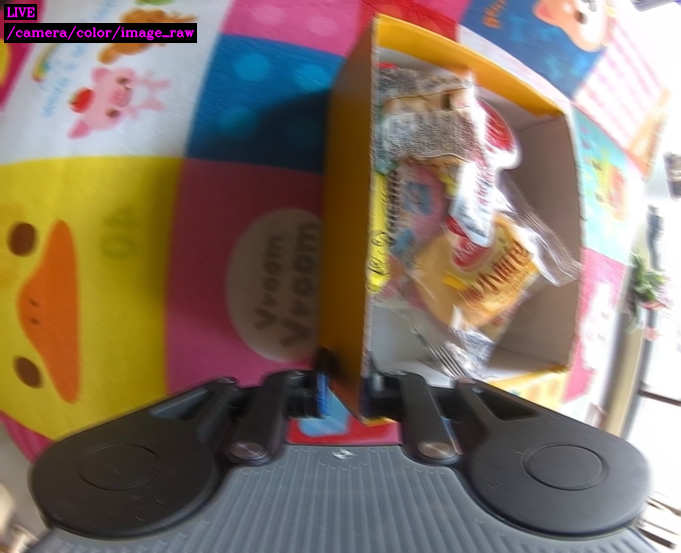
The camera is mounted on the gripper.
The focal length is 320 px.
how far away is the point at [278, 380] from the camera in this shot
8.9 centimetres
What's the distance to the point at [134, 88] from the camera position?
13.7 centimetres
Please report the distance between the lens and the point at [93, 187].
13.7 centimetres
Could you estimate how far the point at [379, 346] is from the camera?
17.6 centimetres
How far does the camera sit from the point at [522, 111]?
16.9 centimetres
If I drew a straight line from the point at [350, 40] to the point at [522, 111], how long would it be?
13.1 centimetres
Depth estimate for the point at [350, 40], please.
18.1 centimetres
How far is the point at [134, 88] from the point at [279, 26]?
10.4 centimetres
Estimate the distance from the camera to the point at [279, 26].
16.3 centimetres
